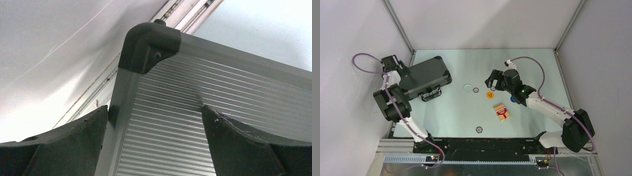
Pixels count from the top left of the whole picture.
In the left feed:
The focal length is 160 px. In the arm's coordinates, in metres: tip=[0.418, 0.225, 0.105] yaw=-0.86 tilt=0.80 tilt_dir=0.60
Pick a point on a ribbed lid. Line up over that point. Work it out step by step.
Ribbed lid: pixel (221, 95)
Going straight down, the gripper lands at: (155, 108)
Offset right in the picture: about 0.064 m
Offset up in the picture: about 0.012 m
Picture right, in the arm's axes = (cos(yaw), sin(yaw)) = (cos(-0.86), sin(-0.86)) = (0.652, -0.758)
Picture up, in the arm's axes = (-sin(yaw), cos(yaw)) = (0.758, 0.652)
Move = offset right * picture right + offset up * picture up = 0.064 * (0.652, -0.758) + 0.012 * (0.758, 0.652) = (0.051, -0.041) m
Goal = tip + move = (0.418, 0.225) + (0.051, -0.041) = (0.469, 0.184) m
Length of the move = sqrt(0.051^2 + (-0.041)^2) = 0.065 m
Lined up before moving (within 0.02 m)? 0.065 >= 0.02, so no
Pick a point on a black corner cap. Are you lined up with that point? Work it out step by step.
Black corner cap: pixel (149, 46)
Going straight down, the gripper lands at: (155, 108)
Offset right in the picture: about -0.006 m
Offset up in the picture: about 0.058 m
Picture right, in the arm's axes = (cos(yaw), sin(yaw)) = (cos(-0.86), sin(-0.86)) = (0.652, -0.758)
Picture up, in the arm's axes = (-sin(yaw), cos(yaw)) = (0.758, 0.652)
Move = offset right * picture right + offset up * picture up = -0.006 * (0.652, -0.758) + 0.058 * (0.758, 0.652) = (0.040, 0.042) m
Goal = tip + move = (0.418, 0.225) + (0.040, 0.042) = (0.458, 0.267) m
Length of the move = sqrt(0.040^2 + 0.042^2) = 0.058 m
Lined up (within 0.02 m)? 0.058 >= 0.02, so no
